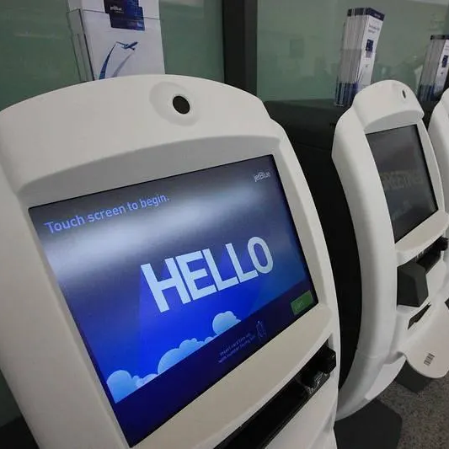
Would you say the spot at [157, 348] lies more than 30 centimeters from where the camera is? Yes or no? Yes
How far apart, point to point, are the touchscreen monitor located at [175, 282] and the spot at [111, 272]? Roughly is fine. 9 centimeters
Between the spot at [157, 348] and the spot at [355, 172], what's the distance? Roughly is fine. 49 centimeters
